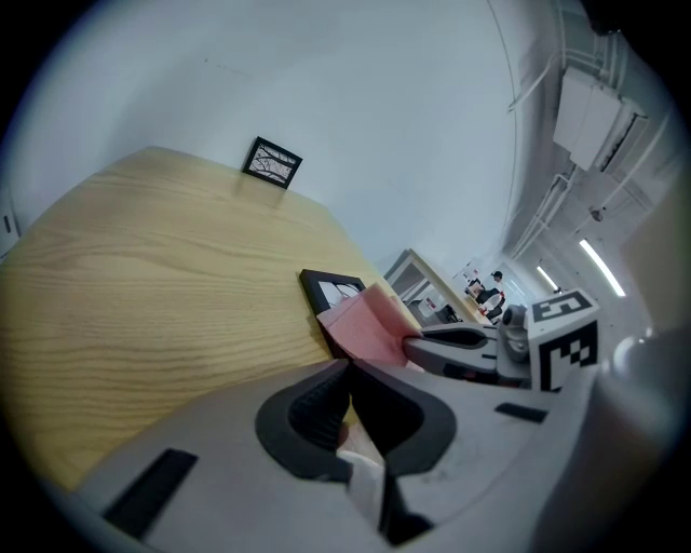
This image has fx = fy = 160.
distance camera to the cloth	7 inches
